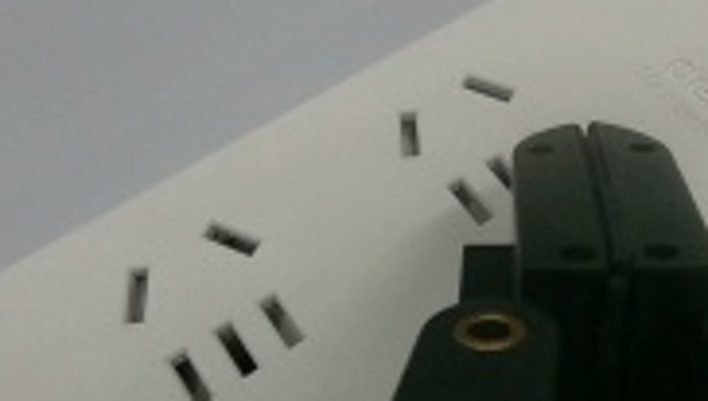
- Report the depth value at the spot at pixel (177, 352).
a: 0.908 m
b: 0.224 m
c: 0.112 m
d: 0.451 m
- c
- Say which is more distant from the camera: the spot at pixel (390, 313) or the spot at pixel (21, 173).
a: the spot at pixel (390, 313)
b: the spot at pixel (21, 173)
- b
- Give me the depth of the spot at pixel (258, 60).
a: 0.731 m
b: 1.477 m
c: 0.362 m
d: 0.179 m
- d
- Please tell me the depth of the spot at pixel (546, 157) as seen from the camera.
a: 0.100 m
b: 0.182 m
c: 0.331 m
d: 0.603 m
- a
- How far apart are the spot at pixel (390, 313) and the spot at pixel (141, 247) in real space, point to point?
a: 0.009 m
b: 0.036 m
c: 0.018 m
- b
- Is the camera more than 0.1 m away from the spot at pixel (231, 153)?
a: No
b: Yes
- b
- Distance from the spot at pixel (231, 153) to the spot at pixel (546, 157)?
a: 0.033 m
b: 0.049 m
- b
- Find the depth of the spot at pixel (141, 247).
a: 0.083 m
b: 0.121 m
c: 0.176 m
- b
